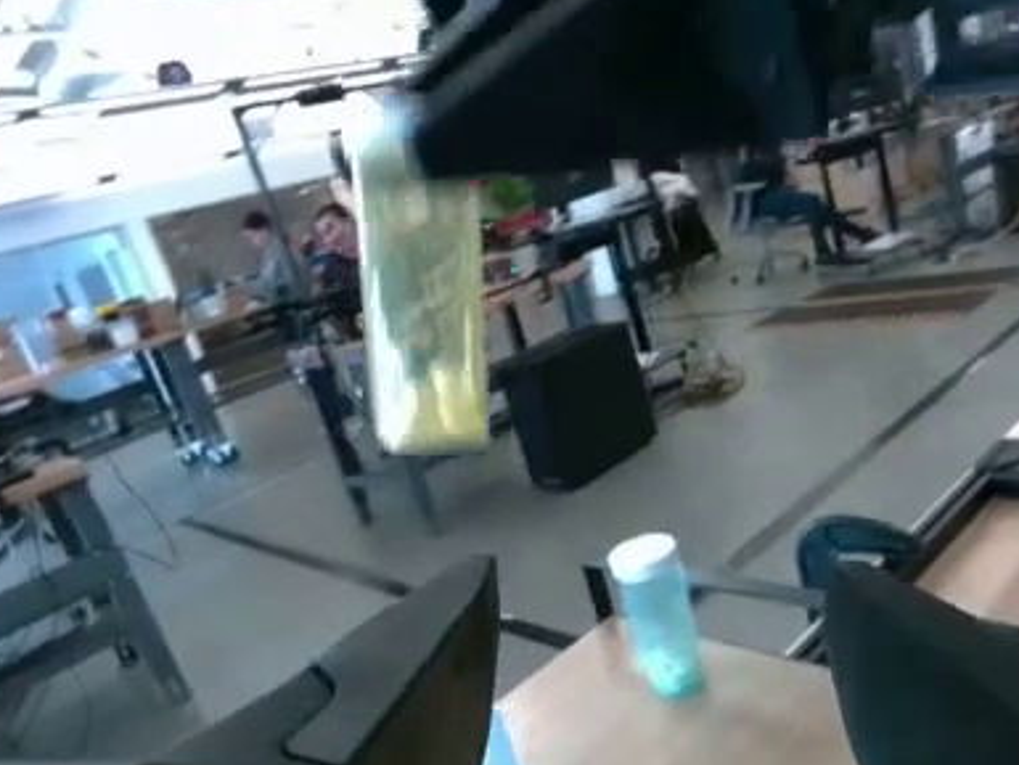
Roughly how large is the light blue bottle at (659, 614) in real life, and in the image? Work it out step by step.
Physical size ~ 6.6 cm
Opposite edges: (638, 538), (681, 694)
Size in pixels = sqrt((681 - 638)**2 + (694 - 538)**2) = 162 px
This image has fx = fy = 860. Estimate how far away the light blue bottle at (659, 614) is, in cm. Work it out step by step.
Distance = focal length * physical size / size in pixels = 860 * 6.6 / 162 = 35.0 cm
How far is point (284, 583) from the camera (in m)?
3.52
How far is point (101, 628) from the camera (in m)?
2.86
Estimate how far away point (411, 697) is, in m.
0.07
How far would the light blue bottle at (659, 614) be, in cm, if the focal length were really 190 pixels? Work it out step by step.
Distance = focal length * physical size / size in pixels = 190 * 6.6 / 162 = 7.7 cm
